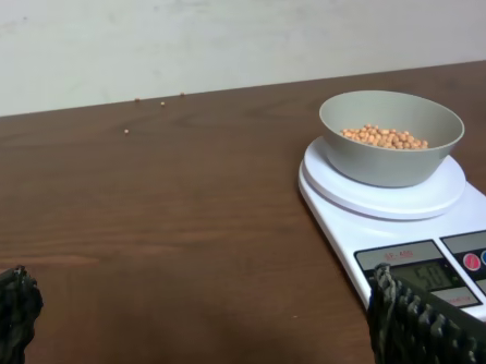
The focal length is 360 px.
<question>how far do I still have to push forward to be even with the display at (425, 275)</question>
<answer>12.5 cm</answer>
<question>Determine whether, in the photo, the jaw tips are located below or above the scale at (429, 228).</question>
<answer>Below</answer>
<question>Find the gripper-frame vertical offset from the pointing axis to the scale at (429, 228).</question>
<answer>Down: 9.7 cm</answer>
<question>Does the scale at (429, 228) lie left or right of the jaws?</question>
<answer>Right</answer>
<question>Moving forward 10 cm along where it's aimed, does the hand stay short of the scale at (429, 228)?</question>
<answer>Yep</answer>
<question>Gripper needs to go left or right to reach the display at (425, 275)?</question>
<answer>Right</answer>
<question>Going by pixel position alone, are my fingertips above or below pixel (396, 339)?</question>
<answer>Above</answer>
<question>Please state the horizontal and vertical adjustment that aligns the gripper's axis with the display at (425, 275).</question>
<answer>Right: 16.0 cm; down: 10.9 cm</answer>
